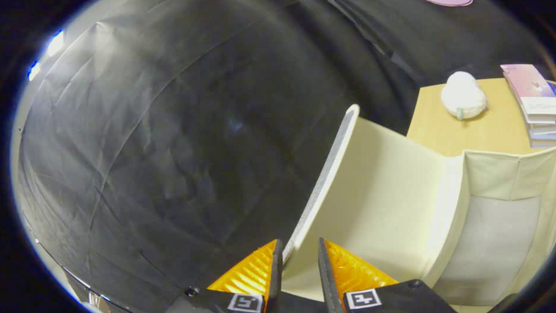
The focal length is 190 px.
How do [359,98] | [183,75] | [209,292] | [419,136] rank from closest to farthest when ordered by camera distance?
1. [209,292]
2. [183,75]
3. [419,136]
4. [359,98]

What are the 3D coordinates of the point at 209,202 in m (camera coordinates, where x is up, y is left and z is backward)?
(-0.124, 0.172, -0.444)

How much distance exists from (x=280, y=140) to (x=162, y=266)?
53.8cm

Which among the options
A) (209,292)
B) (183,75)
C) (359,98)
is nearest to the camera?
(209,292)

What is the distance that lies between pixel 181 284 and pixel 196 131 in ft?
1.709

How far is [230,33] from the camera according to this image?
0.426 metres

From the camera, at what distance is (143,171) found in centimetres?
38.9

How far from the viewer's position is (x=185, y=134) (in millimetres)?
417

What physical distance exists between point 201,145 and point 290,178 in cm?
24.8

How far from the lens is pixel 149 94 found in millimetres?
376

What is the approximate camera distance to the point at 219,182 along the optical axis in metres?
0.450

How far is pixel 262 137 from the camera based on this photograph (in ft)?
1.570

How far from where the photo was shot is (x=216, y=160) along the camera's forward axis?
0.445 m

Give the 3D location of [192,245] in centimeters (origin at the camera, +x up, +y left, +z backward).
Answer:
(-26.4, 23.6, -42.9)

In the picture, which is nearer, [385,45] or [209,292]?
[209,292]

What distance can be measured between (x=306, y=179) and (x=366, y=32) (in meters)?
0.724

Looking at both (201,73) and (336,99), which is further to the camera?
(336,99)

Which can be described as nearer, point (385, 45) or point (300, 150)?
point (300, 150)

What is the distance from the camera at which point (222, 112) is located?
44.2cm

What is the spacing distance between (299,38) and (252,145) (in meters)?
0.406

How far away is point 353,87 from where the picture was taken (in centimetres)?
57.1

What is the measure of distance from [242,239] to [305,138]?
36.1 centimetres

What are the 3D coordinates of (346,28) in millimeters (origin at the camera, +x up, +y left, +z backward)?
(571, -236, -549)
